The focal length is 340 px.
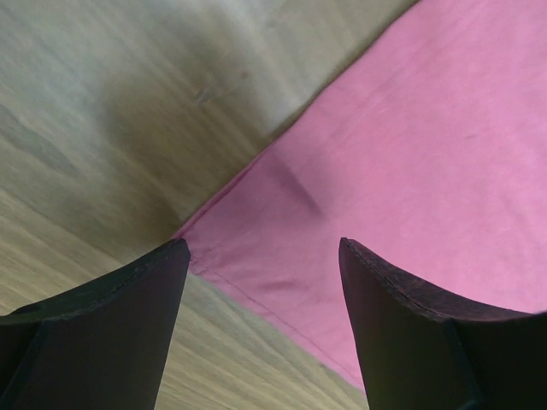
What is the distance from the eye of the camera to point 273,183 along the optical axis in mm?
152

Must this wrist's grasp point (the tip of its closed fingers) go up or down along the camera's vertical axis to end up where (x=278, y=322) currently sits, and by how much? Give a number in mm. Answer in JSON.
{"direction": "down", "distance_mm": 48}

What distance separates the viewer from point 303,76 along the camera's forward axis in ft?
0.440

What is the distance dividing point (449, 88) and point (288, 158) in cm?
8.0

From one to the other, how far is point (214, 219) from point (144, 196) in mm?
32

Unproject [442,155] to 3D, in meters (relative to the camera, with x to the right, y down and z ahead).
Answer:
(0.083, -0.027, 0.166)

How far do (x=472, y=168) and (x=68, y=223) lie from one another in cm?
19.5

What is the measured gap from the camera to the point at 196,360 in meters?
0.190

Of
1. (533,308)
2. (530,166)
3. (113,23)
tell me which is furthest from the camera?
(533,308)

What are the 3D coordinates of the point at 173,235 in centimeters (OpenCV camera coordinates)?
(-4.6, 1.2, 15.2)

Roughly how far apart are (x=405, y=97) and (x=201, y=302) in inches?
5.50

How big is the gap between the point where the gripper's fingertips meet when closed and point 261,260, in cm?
2.2

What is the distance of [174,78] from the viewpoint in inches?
4.87

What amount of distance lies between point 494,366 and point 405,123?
4.84 inches

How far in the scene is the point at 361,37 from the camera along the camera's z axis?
0.133 metres

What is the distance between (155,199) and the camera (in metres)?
0.143

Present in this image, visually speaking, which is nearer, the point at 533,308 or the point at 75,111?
the point at 75,111

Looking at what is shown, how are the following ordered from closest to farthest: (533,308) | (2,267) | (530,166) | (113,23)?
1. (113,23)
2. (2,267)
3. (530,166)
4. (533,308)

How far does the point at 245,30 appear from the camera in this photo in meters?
0.122

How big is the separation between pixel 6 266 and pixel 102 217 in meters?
0.047

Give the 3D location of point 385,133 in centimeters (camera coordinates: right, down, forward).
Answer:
(5.0, -3.5, 15.4)

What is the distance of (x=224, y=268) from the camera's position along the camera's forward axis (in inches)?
6.57

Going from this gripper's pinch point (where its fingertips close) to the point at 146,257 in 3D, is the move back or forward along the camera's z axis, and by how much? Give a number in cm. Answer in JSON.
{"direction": "back", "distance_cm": 3.1}

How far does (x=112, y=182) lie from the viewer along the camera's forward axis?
0.136 metres

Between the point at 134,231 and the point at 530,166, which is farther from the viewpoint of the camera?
the point at 530,166

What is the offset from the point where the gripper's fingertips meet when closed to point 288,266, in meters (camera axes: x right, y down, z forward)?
(0.012, 0.014, 0.026)

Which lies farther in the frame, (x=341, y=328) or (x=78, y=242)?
(x=341, y=328)
